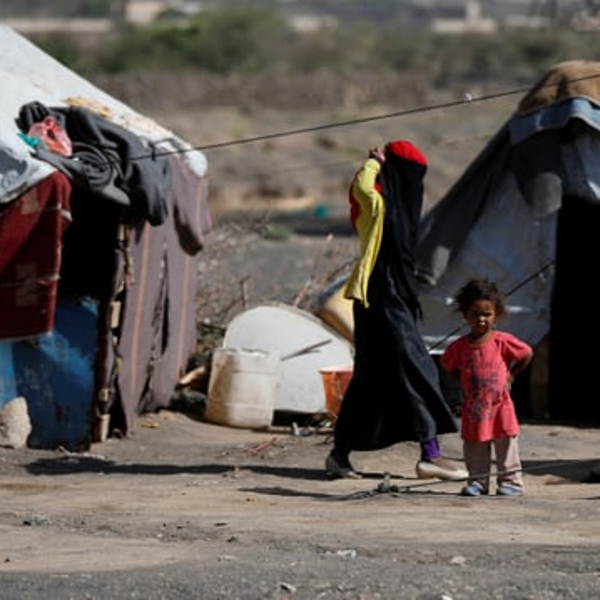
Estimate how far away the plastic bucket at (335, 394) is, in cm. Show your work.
Edges: (327, 367), (336, 421)
True size: about 29.6 cm
Size in pixels = sqrt((336 - 327)^2 + (421 - 367)^2) = 55 px
Focal length: about 3910 px
Distance = focal length * true size / size in pixels = 3910 * 29.6 / 55 = 2104.3 cm
